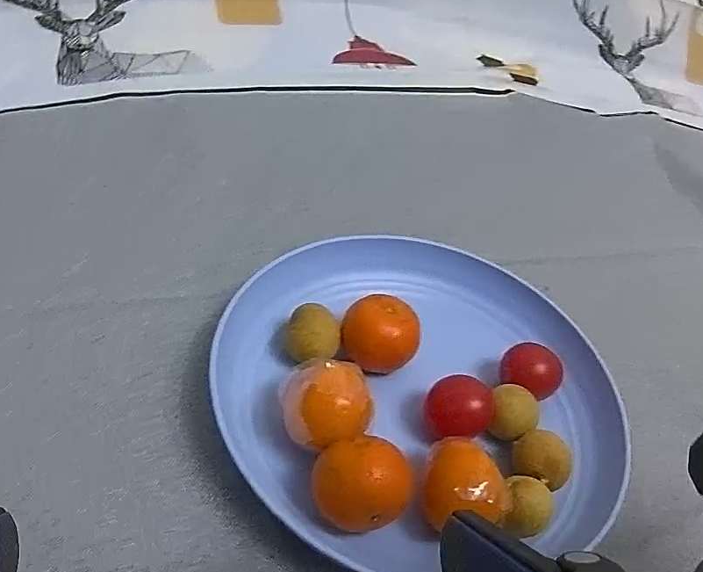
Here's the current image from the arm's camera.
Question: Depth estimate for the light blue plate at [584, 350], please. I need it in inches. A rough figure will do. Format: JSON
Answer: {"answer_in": 13}

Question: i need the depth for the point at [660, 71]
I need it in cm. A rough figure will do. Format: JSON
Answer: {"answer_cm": 78}

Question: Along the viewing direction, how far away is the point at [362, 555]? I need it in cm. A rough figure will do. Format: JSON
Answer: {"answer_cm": 24}

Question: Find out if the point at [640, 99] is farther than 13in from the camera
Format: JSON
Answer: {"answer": true}

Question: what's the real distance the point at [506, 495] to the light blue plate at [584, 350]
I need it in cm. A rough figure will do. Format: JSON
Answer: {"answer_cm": 11}

